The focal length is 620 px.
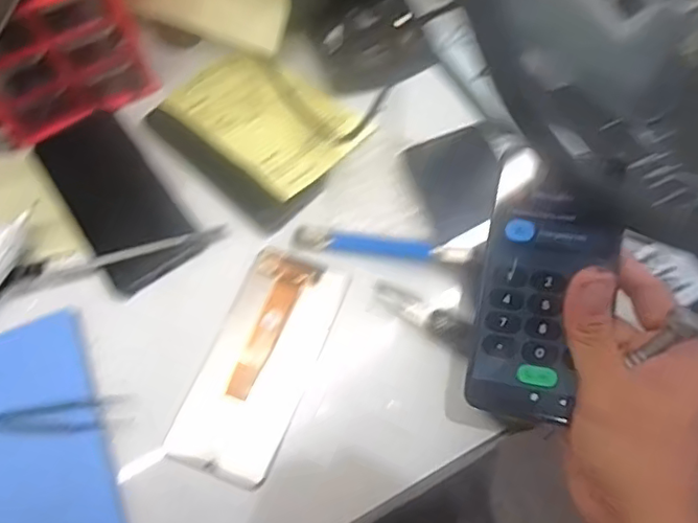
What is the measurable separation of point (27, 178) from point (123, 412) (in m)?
0.205

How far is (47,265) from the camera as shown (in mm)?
465

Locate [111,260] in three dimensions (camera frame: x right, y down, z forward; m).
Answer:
(-0.177, 0.000, 0.459)

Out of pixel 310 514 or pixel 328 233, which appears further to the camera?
pixel 328 233

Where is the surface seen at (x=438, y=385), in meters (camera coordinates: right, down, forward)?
(0.060, 0.083, 0.412)

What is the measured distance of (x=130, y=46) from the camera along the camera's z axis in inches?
19.57

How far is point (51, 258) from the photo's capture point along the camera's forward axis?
1.534ft

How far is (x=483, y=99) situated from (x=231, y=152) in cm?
21.4

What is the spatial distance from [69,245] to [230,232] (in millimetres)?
127

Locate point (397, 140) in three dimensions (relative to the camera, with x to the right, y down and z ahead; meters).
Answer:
(0.039, -0.097, 0.495)

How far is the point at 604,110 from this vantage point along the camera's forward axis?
1.664ft

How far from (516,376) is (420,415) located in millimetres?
94

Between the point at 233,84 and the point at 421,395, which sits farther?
the point at 233,84

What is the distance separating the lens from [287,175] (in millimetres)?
482

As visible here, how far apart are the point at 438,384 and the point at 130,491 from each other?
0.686ft

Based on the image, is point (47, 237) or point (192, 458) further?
point (47, 237)

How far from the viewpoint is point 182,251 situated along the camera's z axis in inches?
18.24

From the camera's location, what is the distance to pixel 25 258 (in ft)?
1.491

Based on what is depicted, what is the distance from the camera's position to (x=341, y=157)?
0.490 metres

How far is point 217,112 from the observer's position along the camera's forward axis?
51.0 centimetres

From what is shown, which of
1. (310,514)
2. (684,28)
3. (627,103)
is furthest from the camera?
(627,103)

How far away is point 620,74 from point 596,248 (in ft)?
0.661

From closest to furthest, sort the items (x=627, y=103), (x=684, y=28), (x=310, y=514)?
(x=310, y=514) < (x=684, y=28) < (x=627, y=103)
